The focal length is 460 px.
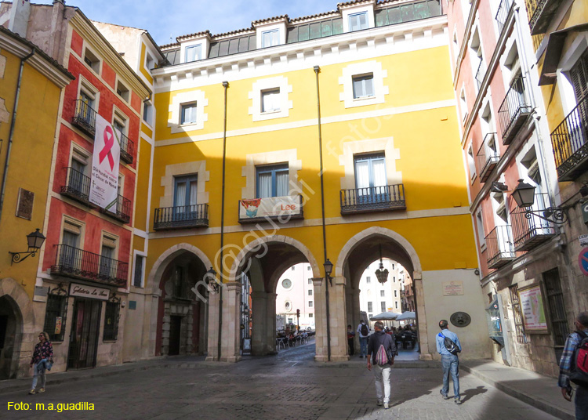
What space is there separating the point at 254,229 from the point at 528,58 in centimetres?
1235

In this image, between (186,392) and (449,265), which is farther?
(449,265)

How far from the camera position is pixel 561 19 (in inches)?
327

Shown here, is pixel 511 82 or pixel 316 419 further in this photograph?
pixel 511 82

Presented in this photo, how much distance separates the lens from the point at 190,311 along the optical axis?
2378 cm

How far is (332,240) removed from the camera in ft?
60.9

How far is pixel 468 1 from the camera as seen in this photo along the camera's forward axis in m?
16.1

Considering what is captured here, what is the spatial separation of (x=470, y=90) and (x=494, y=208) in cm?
466

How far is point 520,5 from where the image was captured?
33.3 feet

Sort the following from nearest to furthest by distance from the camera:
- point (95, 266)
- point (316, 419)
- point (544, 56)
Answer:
point (316, 419) → point (544, 56) → point (95, 266)

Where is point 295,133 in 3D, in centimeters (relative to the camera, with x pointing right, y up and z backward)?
(9, 339, -2020)

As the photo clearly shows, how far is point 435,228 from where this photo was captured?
1783 cm

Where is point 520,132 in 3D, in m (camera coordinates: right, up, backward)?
(5.37, 1.85, -10.78)

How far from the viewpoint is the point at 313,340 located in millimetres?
46312

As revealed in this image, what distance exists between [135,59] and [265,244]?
1078 cm

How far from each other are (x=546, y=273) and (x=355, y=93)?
1234 centimetres

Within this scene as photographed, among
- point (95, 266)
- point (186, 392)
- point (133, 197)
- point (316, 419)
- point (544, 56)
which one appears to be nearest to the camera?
point (316, 419)

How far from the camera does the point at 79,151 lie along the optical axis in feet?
56.0

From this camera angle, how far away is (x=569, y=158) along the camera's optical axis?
7.80m

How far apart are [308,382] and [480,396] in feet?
14.9

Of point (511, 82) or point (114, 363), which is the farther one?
point (114, 363)

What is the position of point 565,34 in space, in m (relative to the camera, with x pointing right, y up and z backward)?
(4.81, 3.10, -8.06)

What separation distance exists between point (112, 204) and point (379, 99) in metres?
11.9
